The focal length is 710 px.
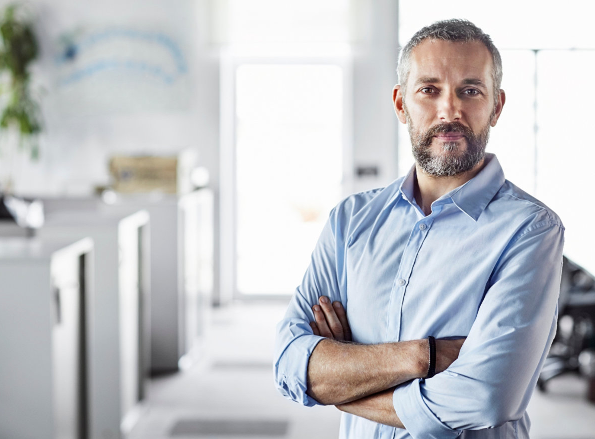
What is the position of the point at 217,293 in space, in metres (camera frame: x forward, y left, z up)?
(6.93, 0.78, -0.73)

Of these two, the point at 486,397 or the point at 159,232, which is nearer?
the point at 486,397

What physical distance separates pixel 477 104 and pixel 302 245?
5836 millimetres

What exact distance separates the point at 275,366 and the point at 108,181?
502 centimetres

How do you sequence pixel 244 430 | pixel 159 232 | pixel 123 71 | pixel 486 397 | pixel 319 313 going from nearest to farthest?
pixel 486 397, pixel 319 313, pixel 244 430, pixel 159 232, pixel 123 71

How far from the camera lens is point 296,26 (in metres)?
6.67

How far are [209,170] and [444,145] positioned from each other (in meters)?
5.61

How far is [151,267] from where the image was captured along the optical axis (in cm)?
459

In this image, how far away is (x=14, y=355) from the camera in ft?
8.01

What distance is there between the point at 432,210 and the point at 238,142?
226 inches

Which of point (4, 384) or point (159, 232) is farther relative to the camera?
point (159, 232)

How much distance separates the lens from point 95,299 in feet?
11.4

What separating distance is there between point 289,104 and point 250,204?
3.50ft

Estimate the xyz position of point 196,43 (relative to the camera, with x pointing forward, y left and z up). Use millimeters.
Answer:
(6784, 962, 1683)

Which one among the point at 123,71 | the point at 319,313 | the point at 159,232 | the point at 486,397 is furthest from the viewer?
the point at 123,71

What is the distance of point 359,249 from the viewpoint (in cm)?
152

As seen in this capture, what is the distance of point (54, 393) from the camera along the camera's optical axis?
2480 millimetres

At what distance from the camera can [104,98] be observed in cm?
690

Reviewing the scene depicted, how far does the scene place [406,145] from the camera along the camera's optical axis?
6.58 meters

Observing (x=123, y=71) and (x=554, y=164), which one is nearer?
(x=554, y=164)

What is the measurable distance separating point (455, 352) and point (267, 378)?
3.37m

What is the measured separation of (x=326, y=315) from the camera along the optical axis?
1.55 metres

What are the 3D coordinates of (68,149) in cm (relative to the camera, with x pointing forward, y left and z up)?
(694, 224, 69)
